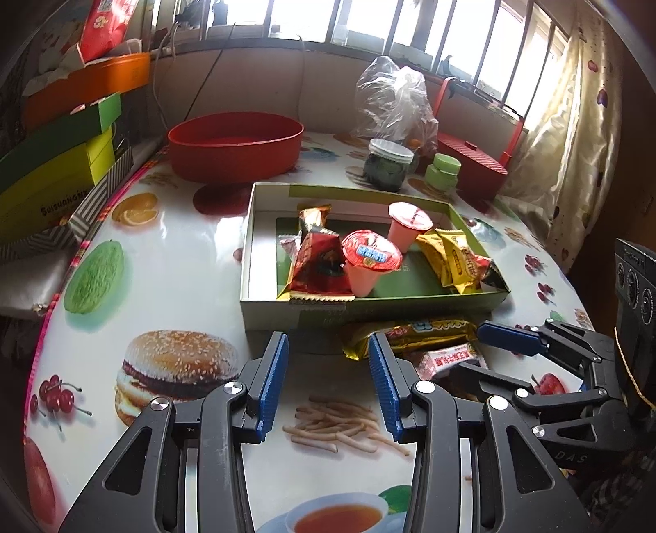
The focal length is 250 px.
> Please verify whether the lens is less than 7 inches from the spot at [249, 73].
no
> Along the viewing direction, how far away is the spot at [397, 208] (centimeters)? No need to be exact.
24 centimeters
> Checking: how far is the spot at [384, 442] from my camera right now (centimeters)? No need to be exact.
13 centimeters
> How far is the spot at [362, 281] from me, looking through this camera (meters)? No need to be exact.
0.20 meters
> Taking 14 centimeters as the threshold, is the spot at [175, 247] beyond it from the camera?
yes
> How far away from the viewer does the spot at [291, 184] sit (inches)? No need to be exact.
10 inches
